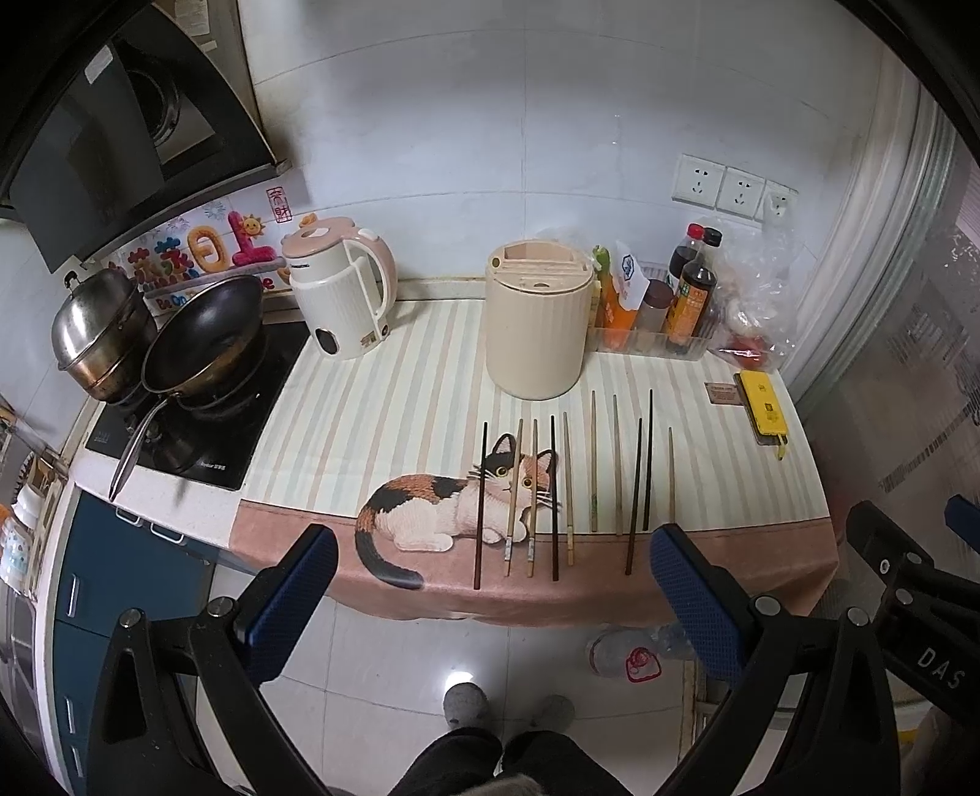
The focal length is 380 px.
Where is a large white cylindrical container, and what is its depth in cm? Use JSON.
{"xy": [539, 283], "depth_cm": 44.3}
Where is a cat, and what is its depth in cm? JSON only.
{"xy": [420, 512], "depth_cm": 48.5}
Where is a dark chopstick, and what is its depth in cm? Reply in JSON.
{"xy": [478, 565], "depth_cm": 43.7}
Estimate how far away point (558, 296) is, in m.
0.429
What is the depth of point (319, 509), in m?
0.491
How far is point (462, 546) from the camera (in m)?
0.456
